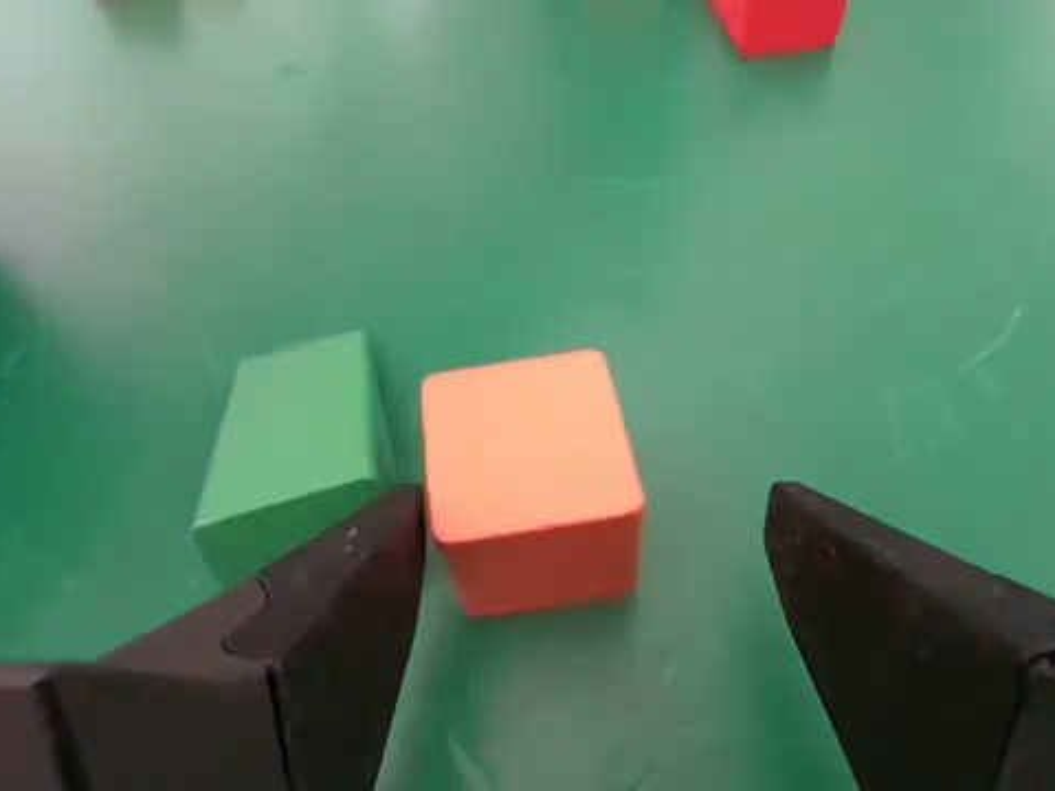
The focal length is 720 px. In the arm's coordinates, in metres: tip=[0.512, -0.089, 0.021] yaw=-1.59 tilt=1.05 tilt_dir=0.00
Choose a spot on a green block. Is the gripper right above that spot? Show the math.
Green block: pixel (289, 451)
Where the gripper would land: (590, 526)
Gap right in the image ~ -0.050 m
Gap up in the image ~ 0.015 m
Image right, in the arm's axes = (cos(yaw), sin(yaw)) = (cos(-1.59), sin(-1.59)) = (-0.019, -1.000)
Image up, in the arm's axes = (-sin(yaw), cos(yaw)) = (1.000, -0.019)
Move = gap right * image right + gap up * image up = -0.050 * (-0.019, -1.000) + 0.015 * (1.000, -0.019) = (0.016, 0.050) m
Target = tip + move = (0.512, -0.089) + (0.016, 0.050) = (0.528, -0.039) m
Distance to move = sqrt(0.016**2 + 0.050**2) = 0.052 m
Lined up (within 0.02 m)? 0.052 >= 0.02, so no
